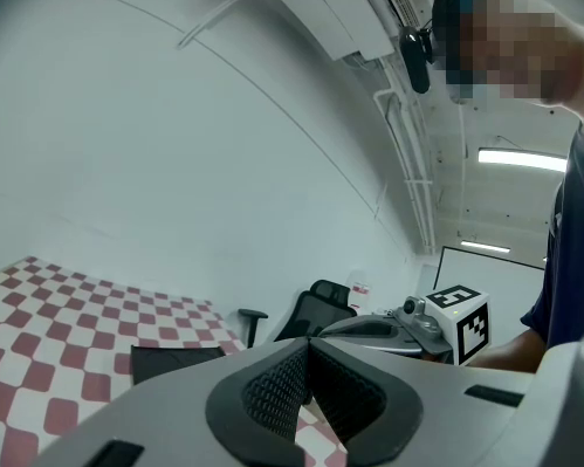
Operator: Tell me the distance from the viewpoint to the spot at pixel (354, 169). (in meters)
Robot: 1.790m
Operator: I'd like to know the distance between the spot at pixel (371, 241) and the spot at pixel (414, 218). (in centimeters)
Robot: 224.5cm
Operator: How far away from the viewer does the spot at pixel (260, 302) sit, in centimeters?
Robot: 121.9cm
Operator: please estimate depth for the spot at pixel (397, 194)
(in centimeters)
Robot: 265.9cm
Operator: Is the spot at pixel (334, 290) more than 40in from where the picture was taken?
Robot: yes
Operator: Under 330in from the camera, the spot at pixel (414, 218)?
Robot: yes
